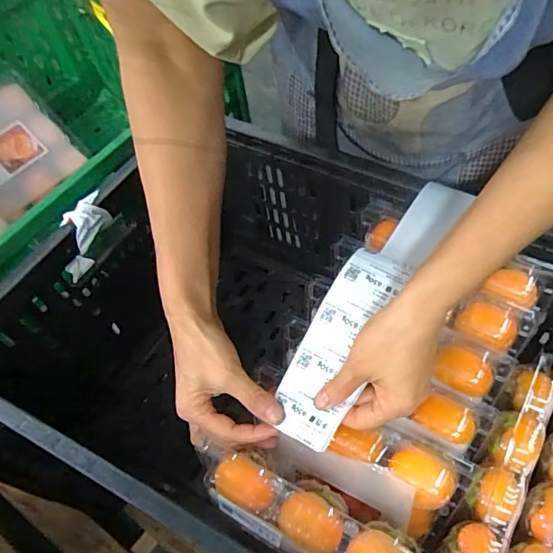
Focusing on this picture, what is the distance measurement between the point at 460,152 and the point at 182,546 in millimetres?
853

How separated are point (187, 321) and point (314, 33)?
0.909 ft

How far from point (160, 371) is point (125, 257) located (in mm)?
177

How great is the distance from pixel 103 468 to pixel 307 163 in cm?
37.5

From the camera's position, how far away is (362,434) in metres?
0.371

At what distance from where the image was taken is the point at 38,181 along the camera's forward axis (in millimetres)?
810

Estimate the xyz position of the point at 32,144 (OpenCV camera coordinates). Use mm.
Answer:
(-374, -189, 824)

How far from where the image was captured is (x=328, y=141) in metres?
0.532

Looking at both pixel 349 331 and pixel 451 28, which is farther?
pixel 349 331

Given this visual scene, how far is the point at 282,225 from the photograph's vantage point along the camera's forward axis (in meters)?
0.656

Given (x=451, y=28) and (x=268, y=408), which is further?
(x=268, y=408)

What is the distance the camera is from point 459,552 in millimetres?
327

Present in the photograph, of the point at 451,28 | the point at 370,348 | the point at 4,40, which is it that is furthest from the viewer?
the point at 4,40

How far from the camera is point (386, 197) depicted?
1.648ft

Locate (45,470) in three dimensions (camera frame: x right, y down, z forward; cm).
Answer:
(-32.7, 28.5, 66.7)

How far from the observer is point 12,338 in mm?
494

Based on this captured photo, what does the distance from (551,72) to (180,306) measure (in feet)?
1.127

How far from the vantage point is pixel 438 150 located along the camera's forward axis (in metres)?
0.455

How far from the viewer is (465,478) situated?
0.347 metres

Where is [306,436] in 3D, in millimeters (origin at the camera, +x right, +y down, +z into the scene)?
(25, 129, 354)

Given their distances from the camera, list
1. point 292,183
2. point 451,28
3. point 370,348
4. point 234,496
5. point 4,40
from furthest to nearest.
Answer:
point 4,40, point 292,183, point 234,496, point 370,348, point 451,28

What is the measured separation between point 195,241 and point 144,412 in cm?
34.0

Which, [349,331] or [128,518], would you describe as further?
[128,518]
